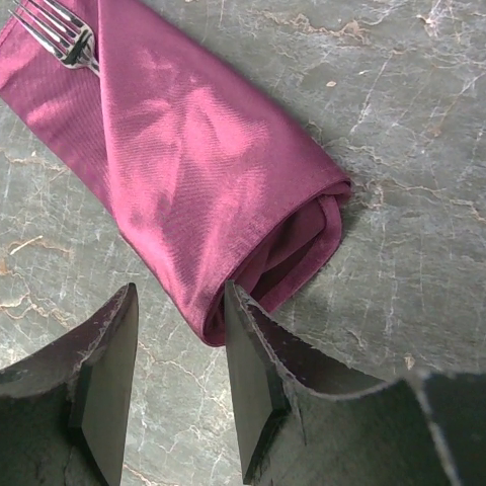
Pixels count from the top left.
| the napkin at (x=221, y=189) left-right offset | Right 0.6 inches. |
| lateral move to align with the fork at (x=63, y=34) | Left 2.8 inches. |
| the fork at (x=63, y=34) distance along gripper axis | 7.0 inches. |
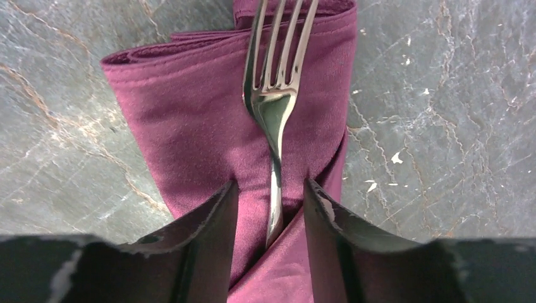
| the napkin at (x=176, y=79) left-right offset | Left 1.4 inches. |
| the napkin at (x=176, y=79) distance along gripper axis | 0.3 inches. |
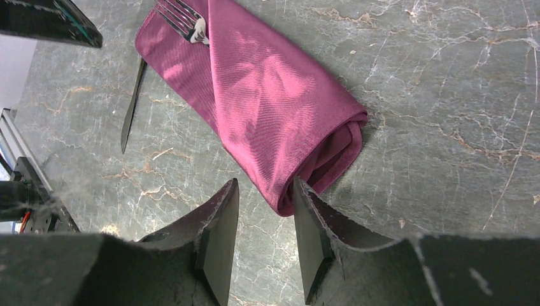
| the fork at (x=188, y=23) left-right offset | Left 2.9 inches. |
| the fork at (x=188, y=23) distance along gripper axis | 6.9 inches. |
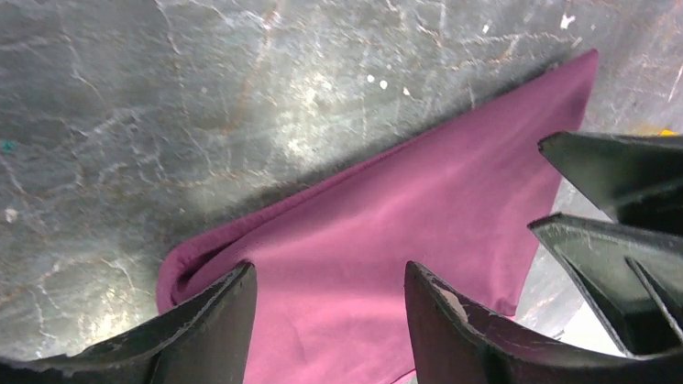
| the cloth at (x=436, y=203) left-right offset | Right 2.2 inches. |
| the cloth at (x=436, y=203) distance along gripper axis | 2.3 inches. |
